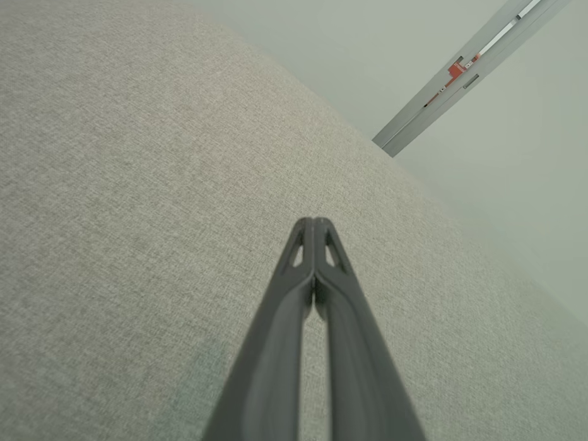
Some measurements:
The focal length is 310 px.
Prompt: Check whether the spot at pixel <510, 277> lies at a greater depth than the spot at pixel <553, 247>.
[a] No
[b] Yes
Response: a

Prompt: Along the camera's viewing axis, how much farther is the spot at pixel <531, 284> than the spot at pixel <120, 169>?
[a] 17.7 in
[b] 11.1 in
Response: b

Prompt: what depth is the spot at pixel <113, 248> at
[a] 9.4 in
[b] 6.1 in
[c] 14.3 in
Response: b

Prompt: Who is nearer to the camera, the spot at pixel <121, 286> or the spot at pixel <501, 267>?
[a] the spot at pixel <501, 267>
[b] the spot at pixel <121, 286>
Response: b

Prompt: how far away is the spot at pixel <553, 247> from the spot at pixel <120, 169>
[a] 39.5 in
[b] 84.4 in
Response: a

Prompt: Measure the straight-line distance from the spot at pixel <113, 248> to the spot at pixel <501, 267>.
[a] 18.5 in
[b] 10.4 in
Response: a

